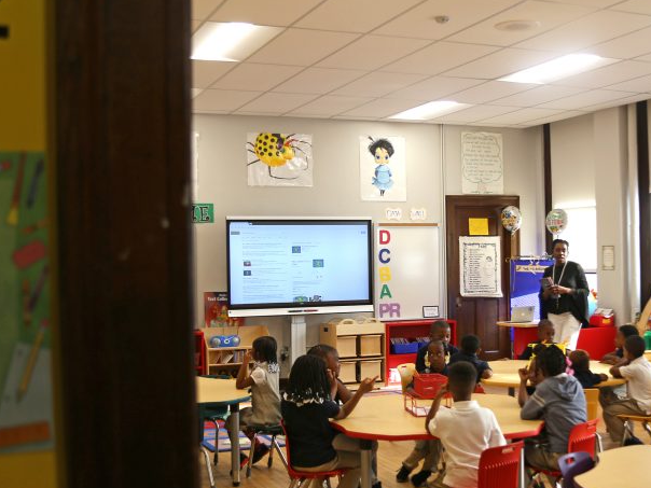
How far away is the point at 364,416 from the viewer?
499 cm

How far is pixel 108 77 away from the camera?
0.91 m

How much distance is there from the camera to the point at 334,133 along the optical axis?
10.1 meters

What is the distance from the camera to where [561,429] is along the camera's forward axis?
181 inches

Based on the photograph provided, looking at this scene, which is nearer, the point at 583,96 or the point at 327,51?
the point at 327,51

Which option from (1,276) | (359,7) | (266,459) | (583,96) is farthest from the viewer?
(583,96)

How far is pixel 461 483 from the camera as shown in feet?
13.6

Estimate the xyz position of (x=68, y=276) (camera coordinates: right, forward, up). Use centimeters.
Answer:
(-27, 89, -3)

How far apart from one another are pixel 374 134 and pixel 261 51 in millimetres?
3722

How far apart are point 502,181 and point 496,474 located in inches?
291

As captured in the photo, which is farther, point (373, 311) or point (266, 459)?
point (373, 311)

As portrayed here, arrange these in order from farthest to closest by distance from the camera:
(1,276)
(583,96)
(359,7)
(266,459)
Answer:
(583,96)
(266,459)
(359,7)
(1,276)

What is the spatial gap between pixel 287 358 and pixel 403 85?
3.55 meters

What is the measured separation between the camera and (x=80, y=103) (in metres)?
0.90

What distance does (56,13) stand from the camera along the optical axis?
905 millimetres

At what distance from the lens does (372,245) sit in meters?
10.1

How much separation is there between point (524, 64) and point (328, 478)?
425cm

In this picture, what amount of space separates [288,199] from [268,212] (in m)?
0.29

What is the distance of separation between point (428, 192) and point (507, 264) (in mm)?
1509

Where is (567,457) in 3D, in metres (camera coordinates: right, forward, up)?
(1.10, 3.72, -0.97)

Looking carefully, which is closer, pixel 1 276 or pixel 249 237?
pixel 1 276

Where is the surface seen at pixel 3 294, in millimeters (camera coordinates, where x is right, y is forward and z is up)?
(-340, 885, -54)

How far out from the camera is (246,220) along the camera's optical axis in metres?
9.48
